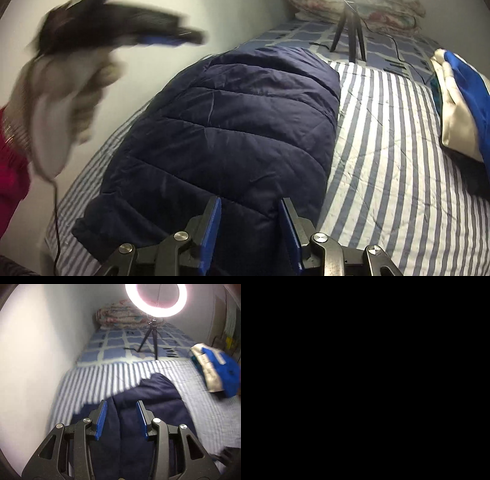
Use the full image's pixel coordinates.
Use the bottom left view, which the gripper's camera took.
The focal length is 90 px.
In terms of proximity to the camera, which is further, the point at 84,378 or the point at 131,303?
the point at 131,303

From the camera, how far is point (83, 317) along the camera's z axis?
535 millimetres

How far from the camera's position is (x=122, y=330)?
76.3 centimetres

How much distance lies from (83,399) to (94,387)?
0.199ft

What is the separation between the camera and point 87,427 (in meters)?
0.069

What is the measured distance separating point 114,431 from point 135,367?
27.2cm

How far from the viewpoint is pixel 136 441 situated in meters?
0.171

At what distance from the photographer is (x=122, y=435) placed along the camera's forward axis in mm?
184

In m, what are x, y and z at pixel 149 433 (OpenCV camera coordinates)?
(0.024, 0.044, 0.065)

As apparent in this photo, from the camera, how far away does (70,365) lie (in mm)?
431

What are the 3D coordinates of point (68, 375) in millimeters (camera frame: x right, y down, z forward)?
(-229, -21, 379)

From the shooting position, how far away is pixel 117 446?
166 millimetres

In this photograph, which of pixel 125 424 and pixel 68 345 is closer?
pixel 125 424

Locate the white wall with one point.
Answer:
(37, 359)

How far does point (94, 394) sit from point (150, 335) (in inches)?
24.52

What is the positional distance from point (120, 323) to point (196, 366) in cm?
72.0

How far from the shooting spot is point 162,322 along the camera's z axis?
0.736m

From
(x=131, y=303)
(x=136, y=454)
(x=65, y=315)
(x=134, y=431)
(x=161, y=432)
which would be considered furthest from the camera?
(x=131, y=303)
